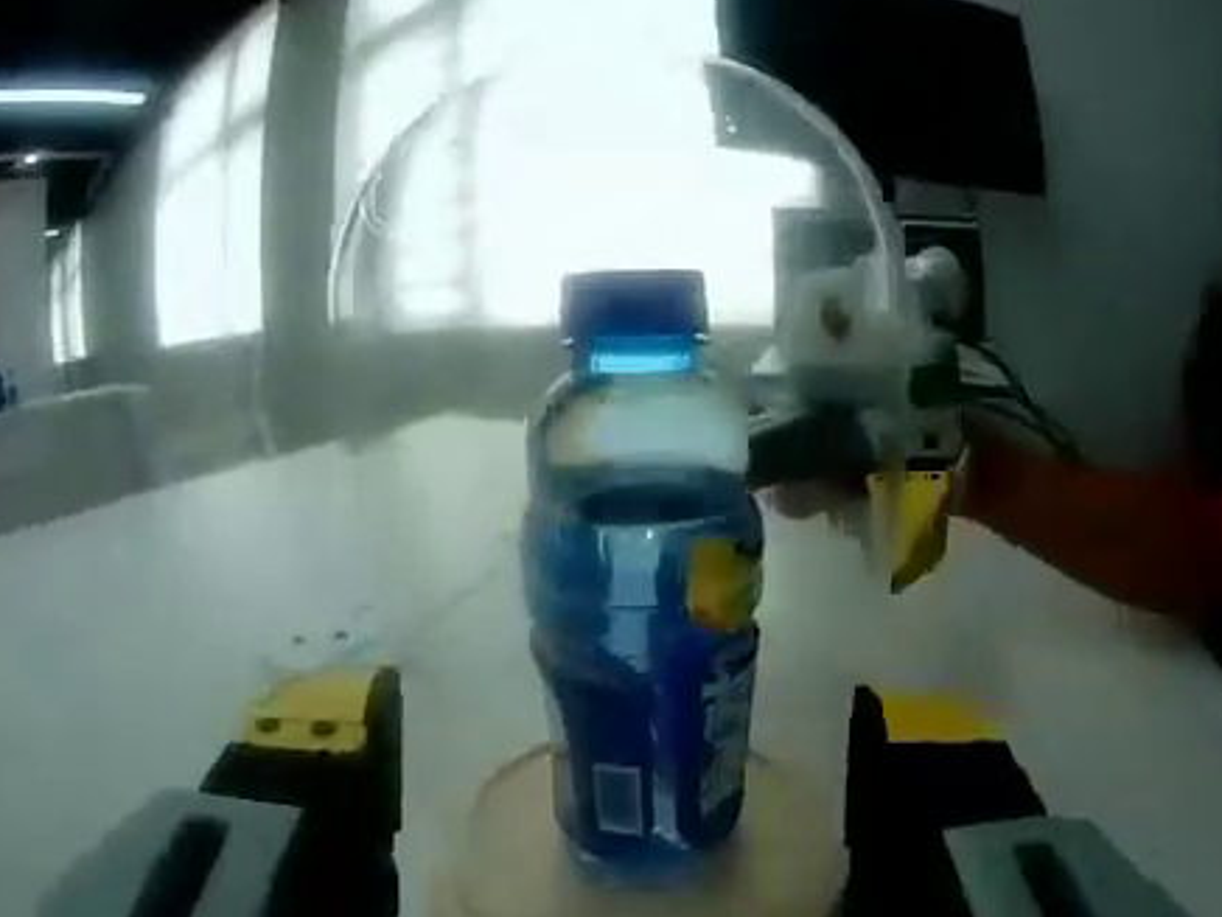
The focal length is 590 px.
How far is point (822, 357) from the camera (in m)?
0.29
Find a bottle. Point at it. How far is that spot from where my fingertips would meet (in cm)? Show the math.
Where the fingertips would meet: pixel (612, 651), depth ≈ 12.4 cm
Bottle: pixel (643, 531), depth ≈ 14.1 cm
Ahead = object depth − fingertip depth = 14.1 − 12.4 = 1.7 cm
Right of the fingertips ≈ 0.7 cm
Down from the fingertips ≈ -2.4 cm
Distance = √(ahead² + right² + down²) = √(1.7² + 0.7² + (-2.4)²) = 3.0 cm
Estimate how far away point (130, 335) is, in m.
3.23
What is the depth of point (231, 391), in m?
1.81
